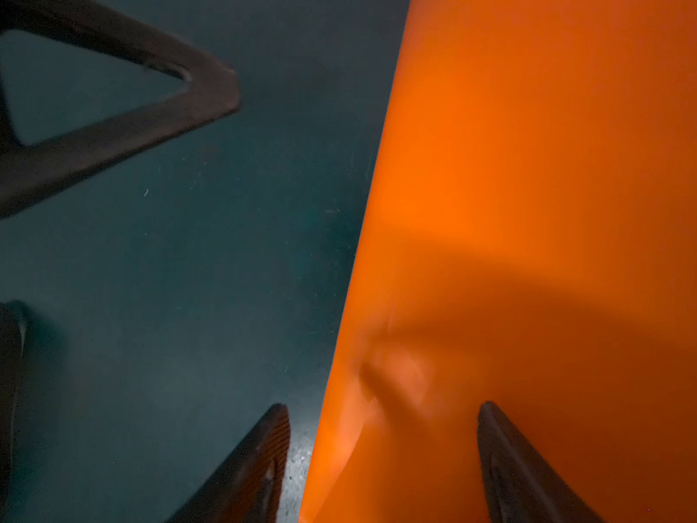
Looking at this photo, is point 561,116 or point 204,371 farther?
point 204,371

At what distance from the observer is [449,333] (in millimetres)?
116

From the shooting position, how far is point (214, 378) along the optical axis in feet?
0.60

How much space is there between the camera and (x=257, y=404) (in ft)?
0.56

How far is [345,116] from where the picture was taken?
0.18 metres

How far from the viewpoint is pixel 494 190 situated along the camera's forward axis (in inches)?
4.29

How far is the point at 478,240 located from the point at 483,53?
0.244 ft

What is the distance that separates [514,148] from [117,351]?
26.6 centimetres

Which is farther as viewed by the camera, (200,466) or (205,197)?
(205,197)

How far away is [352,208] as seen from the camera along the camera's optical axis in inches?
6.60

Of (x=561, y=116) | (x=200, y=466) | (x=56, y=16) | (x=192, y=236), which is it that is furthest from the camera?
(x=192, y=236)

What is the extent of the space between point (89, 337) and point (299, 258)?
0.17 meters

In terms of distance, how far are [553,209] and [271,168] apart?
159mm

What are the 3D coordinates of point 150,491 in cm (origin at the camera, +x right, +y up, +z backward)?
(-11.7, -12.8, -18.8)

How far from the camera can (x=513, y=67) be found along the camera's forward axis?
0.11 meters

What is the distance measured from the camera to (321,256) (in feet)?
0.56

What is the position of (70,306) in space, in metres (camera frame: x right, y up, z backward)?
(-0.209, -0.031, -0.242)

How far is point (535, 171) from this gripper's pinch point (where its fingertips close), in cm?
10.4

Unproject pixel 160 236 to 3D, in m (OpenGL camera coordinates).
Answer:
(-0.131, 0.017, -0.219)

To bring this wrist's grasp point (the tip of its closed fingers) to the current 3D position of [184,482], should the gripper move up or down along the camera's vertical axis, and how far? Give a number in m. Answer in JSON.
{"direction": "down", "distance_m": 0.071}

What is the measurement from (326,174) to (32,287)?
26.6 cm

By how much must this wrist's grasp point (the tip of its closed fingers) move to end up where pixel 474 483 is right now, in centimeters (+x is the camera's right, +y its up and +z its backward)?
(4.2, -3.2, -1.6)

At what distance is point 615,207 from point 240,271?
190 millimetres

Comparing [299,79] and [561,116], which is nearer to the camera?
[561,116]

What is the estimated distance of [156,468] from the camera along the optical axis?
0.19m

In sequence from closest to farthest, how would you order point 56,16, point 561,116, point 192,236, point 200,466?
point 56,16 < point 561,116 < point 200,466 < point 192,236

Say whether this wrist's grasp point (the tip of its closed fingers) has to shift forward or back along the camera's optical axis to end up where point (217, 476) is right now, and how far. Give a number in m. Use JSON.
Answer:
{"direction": "back", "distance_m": 0.026}
